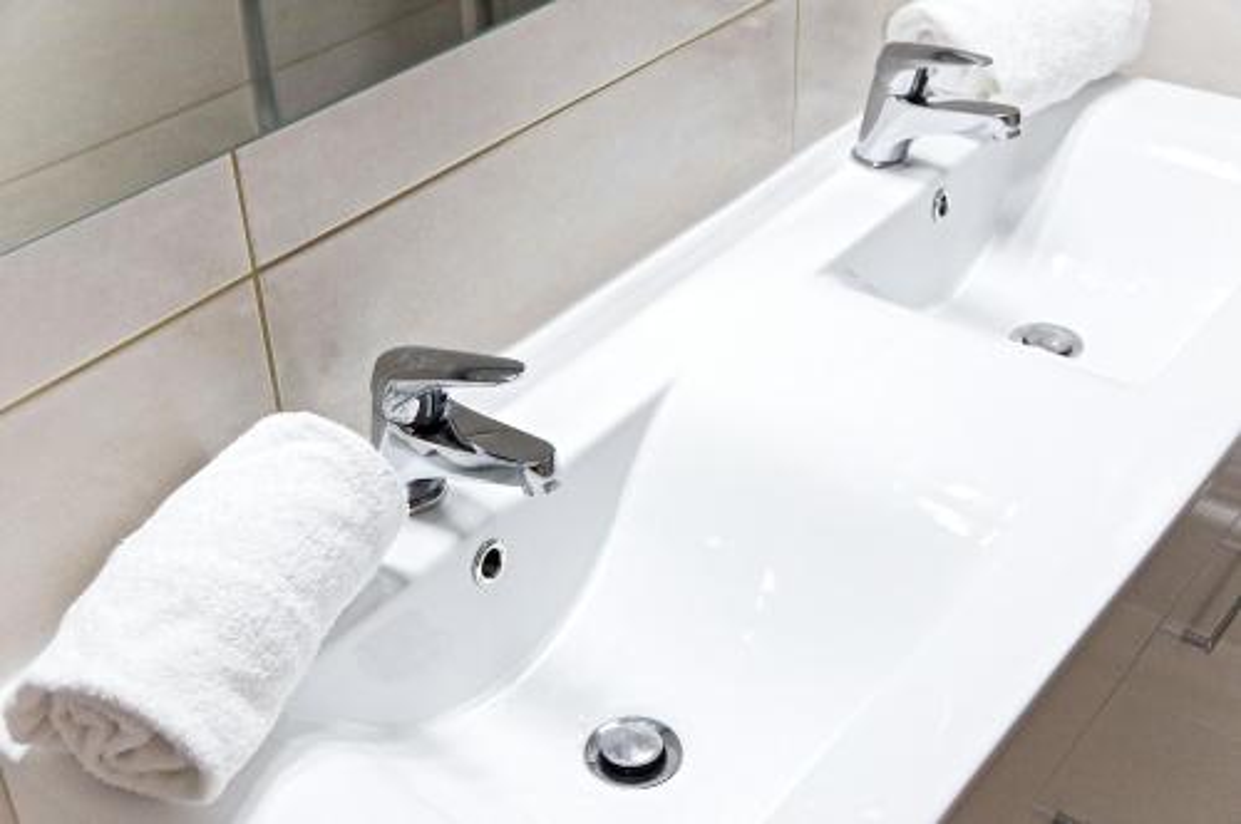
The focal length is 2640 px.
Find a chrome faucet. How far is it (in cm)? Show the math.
Position in the image: (450, 425)
Edges: (373, 373), (552, 490)
Apparent size = √((552 − 373)² + (490 − 373)²) = 214 px
Physical size ≈ 13.8 cm
Distance from the camera = focal length × physical size ÷ apparent size = 2640 × 13.8 ÷ 214 = 170.2 cm
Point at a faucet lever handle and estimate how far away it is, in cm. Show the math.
Position in the image: (428, 380)
Edges: (373, 395), (519, 361)
Apparent size = √((519 − 373)² + (395 − 361)²) = 150 px
Physical size ≈ 9.6 cm
Distance from the camera = focal length × physical size ÷ apparent size = 2640 × 9.6 ÷ 150 = 169.0 cm
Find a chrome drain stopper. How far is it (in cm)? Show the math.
Position in the image: (634, 753)
Edges: (584, 753), (678, 753)
Apparent size = 678 − 584 = 94 px
Physical size ≈ 6.3 cm
Distance from the camera = focal length × physical size ÷ apparent size = 2640 × 6.3 ÷ 94 = 176.9 cm
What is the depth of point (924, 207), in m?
2.18
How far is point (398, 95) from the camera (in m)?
1.73
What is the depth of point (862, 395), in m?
1.89
